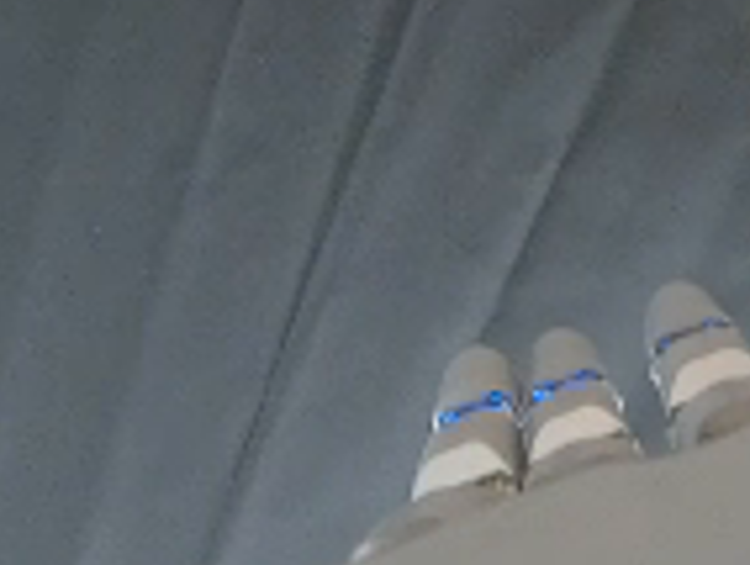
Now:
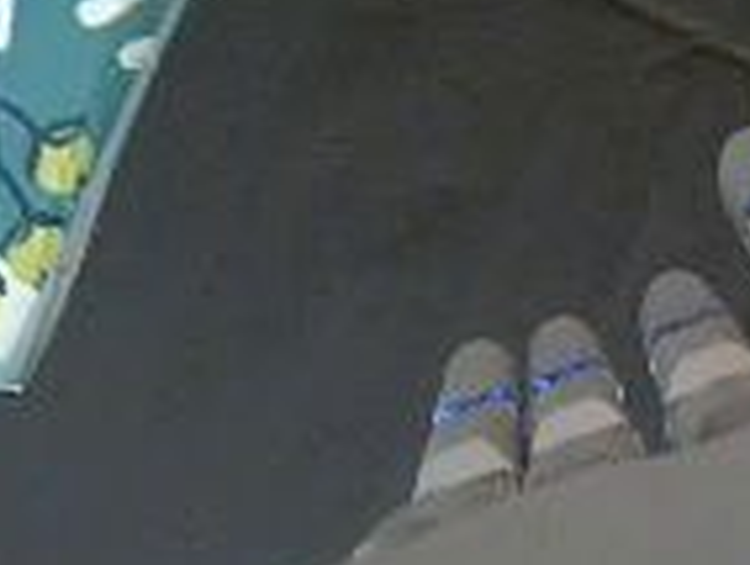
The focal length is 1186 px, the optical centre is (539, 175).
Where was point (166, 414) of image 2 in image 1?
out of view
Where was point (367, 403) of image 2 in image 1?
[14, 87]
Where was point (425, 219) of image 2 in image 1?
out of view
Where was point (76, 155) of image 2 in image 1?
out of view
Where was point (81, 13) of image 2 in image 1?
out of view
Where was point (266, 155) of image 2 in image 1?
out of view
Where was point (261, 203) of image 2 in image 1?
out of view
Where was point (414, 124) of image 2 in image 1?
out of view
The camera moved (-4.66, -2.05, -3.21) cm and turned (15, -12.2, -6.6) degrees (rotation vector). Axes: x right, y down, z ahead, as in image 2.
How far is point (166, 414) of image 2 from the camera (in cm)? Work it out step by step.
In image 1: out of view, so can't triangulate
Depth ≈ 84.0 cm
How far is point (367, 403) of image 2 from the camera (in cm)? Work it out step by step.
In image 1: (14, 87)
Lens distortion: small, but non-square pixels can throw off triangulation
Depth ≈ 76.5 cm
